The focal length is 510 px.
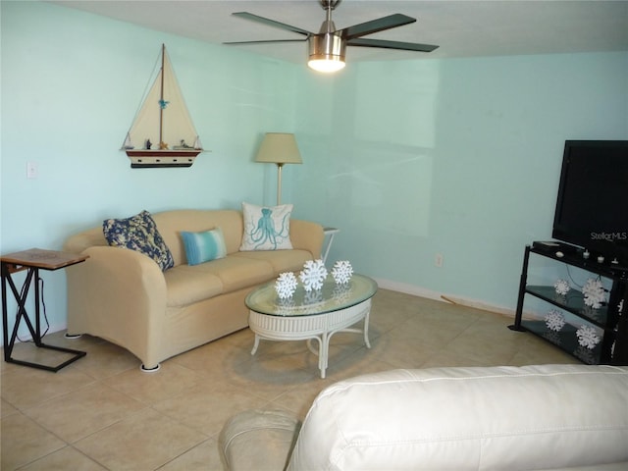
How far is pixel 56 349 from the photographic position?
328 cm

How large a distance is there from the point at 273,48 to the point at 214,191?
1.40 metres

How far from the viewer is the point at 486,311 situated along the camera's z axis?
4523 millimetres

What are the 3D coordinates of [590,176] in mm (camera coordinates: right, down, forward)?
(1976, -425, 3643)

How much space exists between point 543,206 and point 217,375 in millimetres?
2915

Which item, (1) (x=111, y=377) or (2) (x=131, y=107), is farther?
(2) (x=131, y=107)

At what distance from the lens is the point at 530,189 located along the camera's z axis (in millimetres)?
4238

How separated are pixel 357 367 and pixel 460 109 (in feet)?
8.26

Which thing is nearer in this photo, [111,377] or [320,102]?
[111,377]

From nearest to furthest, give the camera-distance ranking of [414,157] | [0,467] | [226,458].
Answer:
1. [226,458]
2. [0,467]
3. [414,157]

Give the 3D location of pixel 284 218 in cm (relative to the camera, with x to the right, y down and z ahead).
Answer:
(-26, -15, 450)

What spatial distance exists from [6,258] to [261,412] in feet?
7.11

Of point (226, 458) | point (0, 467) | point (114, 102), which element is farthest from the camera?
point (114, 102)

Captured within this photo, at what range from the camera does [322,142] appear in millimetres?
5363

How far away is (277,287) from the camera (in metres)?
3.19

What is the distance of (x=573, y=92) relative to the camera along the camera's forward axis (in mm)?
3980

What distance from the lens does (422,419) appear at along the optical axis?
2.74 feet

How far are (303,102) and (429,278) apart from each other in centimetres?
227

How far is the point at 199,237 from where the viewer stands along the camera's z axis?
390cm

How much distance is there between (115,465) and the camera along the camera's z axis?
87.2 inches

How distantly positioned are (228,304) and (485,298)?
7.70 feet

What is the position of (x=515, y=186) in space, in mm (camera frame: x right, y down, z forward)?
(1703, -410, 4301)

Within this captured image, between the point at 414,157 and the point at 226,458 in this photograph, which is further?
the point at 414,157
